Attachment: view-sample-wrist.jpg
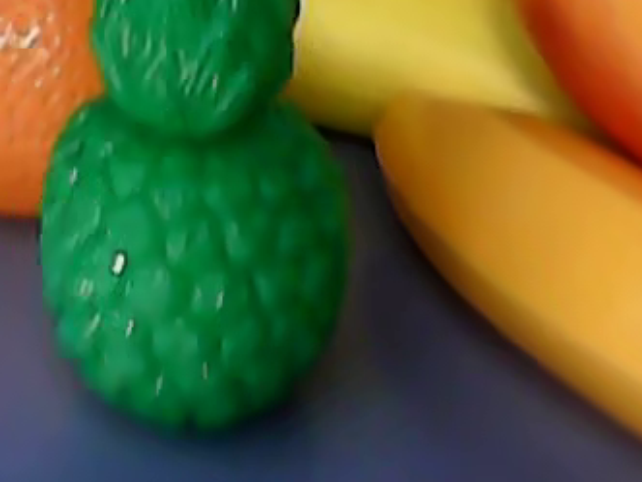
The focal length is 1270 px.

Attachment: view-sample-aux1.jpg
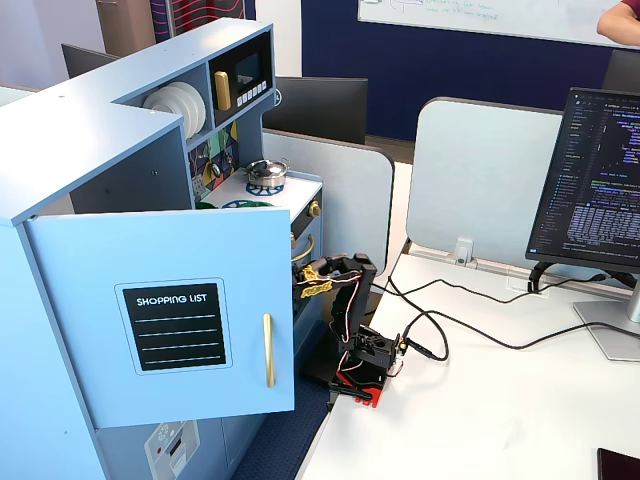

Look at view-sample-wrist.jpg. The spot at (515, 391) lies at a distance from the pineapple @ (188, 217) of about 2.3 inches.
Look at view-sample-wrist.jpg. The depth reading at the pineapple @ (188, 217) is 5.7 inches.
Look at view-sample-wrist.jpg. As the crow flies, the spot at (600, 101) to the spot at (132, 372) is 2.9 inches.
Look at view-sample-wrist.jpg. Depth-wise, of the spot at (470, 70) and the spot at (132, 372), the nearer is the spot at (132, 372).
